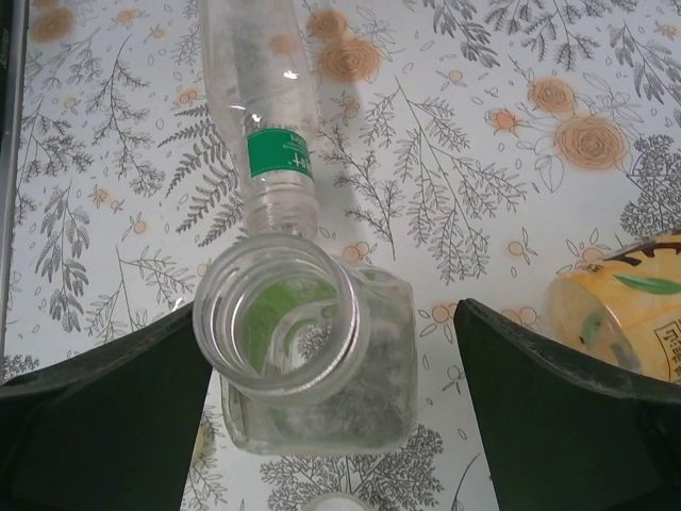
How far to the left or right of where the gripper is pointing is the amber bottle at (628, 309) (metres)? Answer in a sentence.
The arm's lateral step to align the jaws with the amber bottle at (628, 309) is 0.113 metres to the right.
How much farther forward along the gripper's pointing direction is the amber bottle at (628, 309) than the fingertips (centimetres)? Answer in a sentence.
The amber bottle at (628, 309) lies ahead of the gripper tips, along the gripper axis, by 0.6 centimetres.
